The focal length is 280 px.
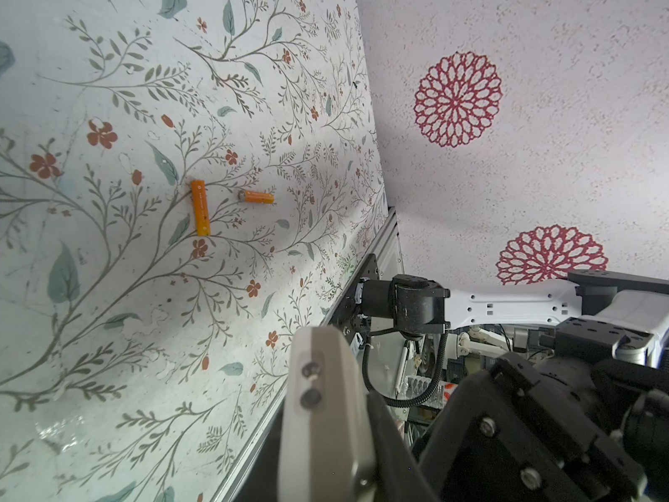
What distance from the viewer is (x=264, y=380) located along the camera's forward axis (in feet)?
1.002

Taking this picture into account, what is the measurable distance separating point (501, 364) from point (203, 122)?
0.898 feet

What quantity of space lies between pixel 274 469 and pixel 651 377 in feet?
0.869

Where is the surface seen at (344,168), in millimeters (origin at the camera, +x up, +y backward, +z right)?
(133, -482, 15)

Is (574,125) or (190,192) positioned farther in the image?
(574,125)

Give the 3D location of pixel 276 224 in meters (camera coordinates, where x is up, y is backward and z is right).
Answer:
(0.029, -0.323, -0.068)

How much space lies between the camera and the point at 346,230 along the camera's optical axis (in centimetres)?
48.9

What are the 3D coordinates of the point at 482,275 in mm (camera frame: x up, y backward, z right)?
(-60, -748, 392)

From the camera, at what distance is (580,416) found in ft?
0.429

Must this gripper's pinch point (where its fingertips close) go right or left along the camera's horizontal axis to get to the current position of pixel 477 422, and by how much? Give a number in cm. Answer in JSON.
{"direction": "right", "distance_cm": 7.1}

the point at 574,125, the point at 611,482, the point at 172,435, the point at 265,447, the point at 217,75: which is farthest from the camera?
the point at 574,125

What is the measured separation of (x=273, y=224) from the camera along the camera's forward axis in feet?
1.047

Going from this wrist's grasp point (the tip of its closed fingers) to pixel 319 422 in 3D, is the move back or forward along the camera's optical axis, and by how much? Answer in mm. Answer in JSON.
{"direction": "back", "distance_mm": 31}

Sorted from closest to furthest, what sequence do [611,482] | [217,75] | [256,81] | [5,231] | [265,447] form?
[265,447] → [611,482] → [5,231] → [217,75] → [256,81]

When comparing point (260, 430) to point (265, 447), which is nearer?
point (265, 447)

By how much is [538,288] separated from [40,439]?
53.9 centimetres

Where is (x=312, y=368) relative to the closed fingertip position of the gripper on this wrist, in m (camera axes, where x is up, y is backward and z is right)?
(0.021, 0.021, -0.004)

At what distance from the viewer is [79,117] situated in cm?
16.5

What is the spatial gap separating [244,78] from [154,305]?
219mm

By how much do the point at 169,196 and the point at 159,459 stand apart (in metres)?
0.183

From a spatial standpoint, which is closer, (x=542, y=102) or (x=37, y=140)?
(x=37, y=140)

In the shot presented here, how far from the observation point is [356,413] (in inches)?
2.63

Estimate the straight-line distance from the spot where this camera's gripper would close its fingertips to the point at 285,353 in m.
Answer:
0.257

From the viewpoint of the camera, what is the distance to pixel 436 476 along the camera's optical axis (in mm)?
61

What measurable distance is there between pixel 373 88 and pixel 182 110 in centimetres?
53.2

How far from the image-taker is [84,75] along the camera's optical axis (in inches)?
6.59

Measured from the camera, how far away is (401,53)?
593 mm
